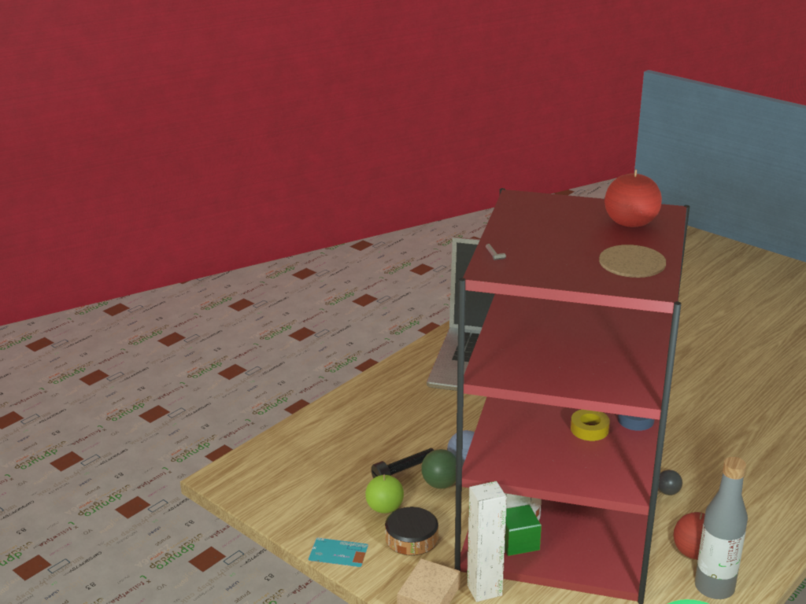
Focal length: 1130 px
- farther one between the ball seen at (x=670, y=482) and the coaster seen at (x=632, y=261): the ball
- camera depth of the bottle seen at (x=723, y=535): 164cm
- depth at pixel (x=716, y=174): 271cm
